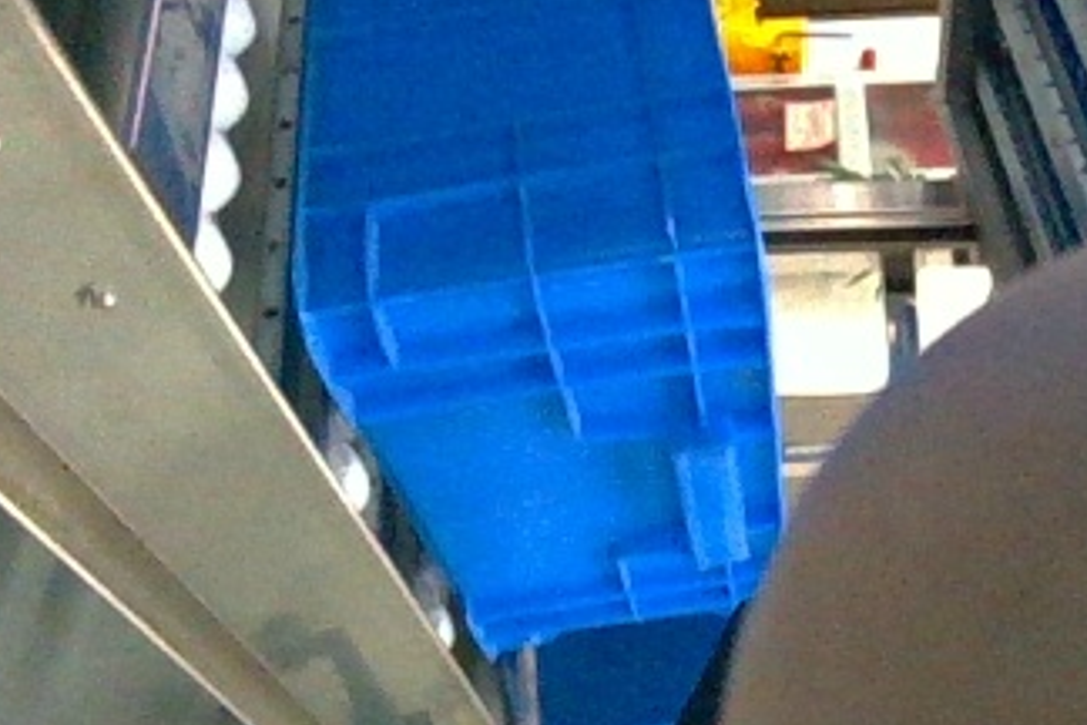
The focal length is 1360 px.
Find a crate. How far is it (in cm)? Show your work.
Location: (535, 293)
Opposite edges: (303, 137), (722, 64)
Apparent size = sqrt((722 - 303)^2 + (137 - 64)^2) = 425 px
Physical size: about 15.5 cm
Distance from the camera = focal length * physical size / apparent size = 1360 * 15.5 / 425 = 49.6 cm
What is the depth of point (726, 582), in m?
0.624
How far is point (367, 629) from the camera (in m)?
0.506
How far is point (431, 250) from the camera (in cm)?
45.8
